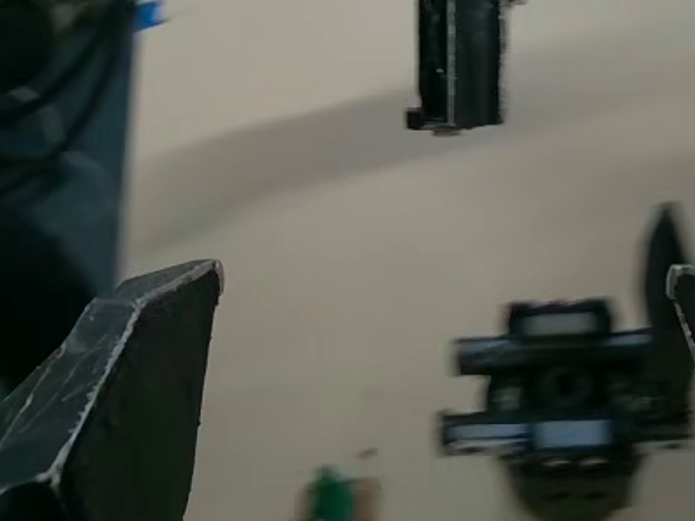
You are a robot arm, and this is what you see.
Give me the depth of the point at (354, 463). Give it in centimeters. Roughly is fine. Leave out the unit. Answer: 28
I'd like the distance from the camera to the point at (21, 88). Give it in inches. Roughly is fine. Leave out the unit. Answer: 13
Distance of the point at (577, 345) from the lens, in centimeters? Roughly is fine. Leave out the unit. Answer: 22
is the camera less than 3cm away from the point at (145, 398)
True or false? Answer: false
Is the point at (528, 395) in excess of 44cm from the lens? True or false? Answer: false
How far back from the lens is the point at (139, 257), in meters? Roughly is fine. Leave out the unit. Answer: 0.39
